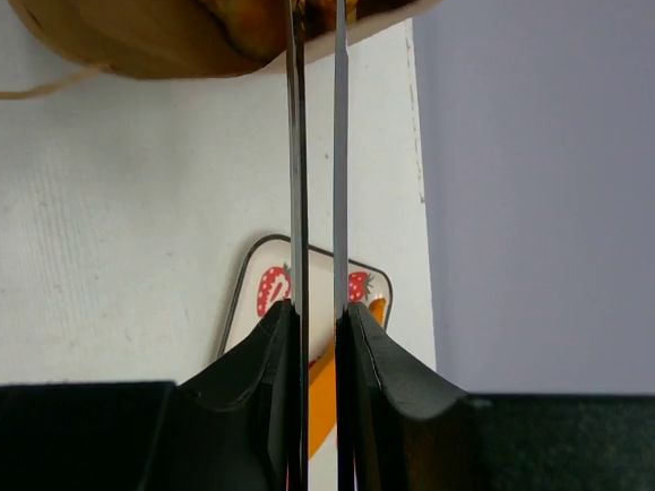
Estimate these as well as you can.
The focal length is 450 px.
Relative to the camera, the spot at <527, 68> sits at a depth of 582 millimetres.
The spot at <186, 25> has a depth from the camera of 364 millimetres.
Seen from the camera, the bag at <112, 28> lies at a depth of 331 millimetres.
Measured from the camera, the spot at <634, 27> is 492 millimetres away.
Of the spot at <503, 160> and the spot at <166, 343>, nearest the camera position is the spot at <166, 343>.
Measured from the camera, the spot at <511, 246> is 651 millimetres away.
In this image, the depth of the spot at <484, 377> is roughly 737 millimetres.
Going straight from the bag at <112, 28> to the spot at <527, 68> covers 499 millimetres.
